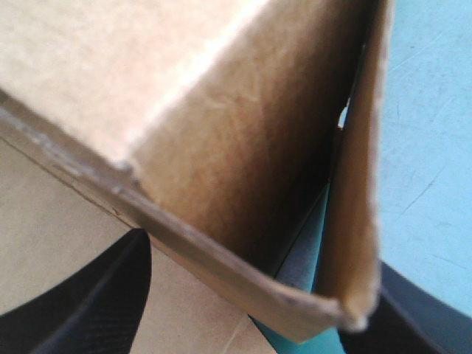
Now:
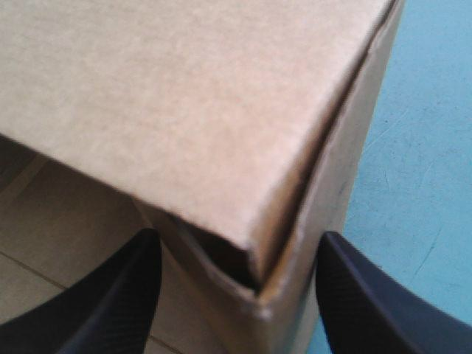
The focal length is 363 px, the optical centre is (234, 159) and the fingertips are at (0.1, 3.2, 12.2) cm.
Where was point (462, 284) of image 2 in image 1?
[453, 223]
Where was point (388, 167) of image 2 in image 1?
[403, 97]
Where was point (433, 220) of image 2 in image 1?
[438, 157]
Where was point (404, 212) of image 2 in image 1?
[409, 146]
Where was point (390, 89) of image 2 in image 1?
[426, 10]
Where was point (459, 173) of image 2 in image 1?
out of view
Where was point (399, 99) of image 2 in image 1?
[433, 22]
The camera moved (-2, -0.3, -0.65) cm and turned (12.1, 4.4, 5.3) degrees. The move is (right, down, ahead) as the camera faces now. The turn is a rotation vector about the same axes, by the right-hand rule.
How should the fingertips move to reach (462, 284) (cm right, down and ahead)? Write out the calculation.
Same point in image 1: (453, 223)
Lens distortion: small
With the camera's turn undone = (453, 223) rotated by (-12.1, -4.4, -5.3) degrees = (436, 281)
Disparity in x = 436 - 462 = -26 px
Pixels from centre = 436 - 234 = 202 px
Depth = (focal length · move right - pixels from centre · move ahead) / disparity = (363 · (-2) - 202 · (-0.65)) / (-26) = (-726 - (-131.3)) / (-26) = -594.7 / (-26) = 22.9 cm
Right of the camera ≈ 14.2 cm
Down from the camera ≈ 7.8 cm
Offset = (right, down, depth) - fingertips = (14.2, 7.8, 22.9) - (0.1, 3.2, 12.2) = (14.1, 4.6, 10.7) cm
Between the fingers? no
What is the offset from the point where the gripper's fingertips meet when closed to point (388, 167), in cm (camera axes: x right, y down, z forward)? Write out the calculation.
Same point in image 1: (403, 97)
Lens distortion: small
With the camera's turn undone = (403, 97) rotated by (-12.1, -4.4, -5.3) degrees = (365, 162)
Disparity in x = 365 - 388 = -23 px
Pixels from centre = 365 - 234 = 131 px
Depth = (focal length · move right - pixels from centre · move ahead) / disparity = (363 · (-2) - 131 · (-0.65)) / (-23) = (-726 - (-85.15)) / (-23) = -640.85 / (-23) = 27.9 cm
Right of the camera ≈ 11.7 cm
Down from the camera ≈ 0.5 cm
Offset = (right, down, depth) - fingertips = (11.7, 0.5, 27.9) - (0.1, 3.2, 12.2) = (11.6, -2.7, 15.7) cm
Between the fingers? no
